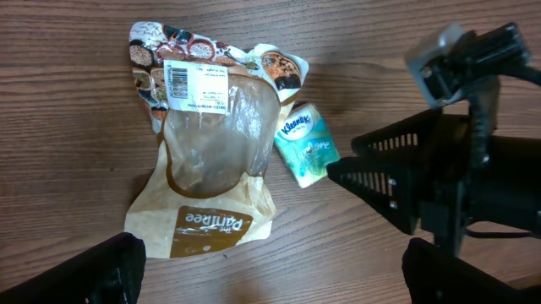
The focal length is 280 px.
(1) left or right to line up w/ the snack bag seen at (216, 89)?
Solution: Left.
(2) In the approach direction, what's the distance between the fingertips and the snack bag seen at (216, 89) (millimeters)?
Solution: 148 millimeters.
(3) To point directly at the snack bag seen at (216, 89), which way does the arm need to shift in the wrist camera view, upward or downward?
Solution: Up.
